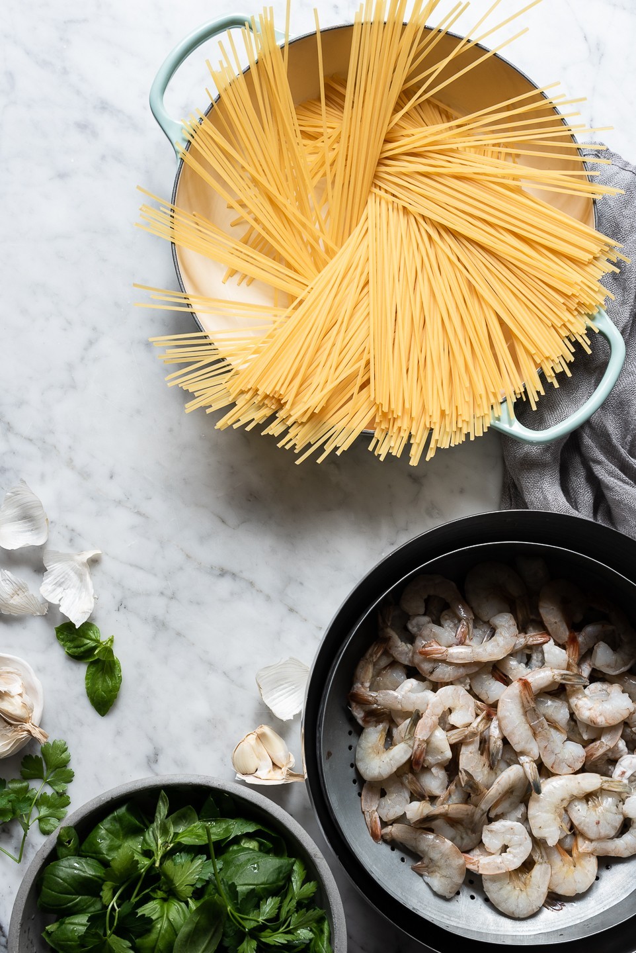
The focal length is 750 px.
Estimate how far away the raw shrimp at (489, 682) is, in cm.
78.1
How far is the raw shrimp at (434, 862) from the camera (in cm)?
74.1
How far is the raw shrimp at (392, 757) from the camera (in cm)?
74.6
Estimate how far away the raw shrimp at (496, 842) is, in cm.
73.9
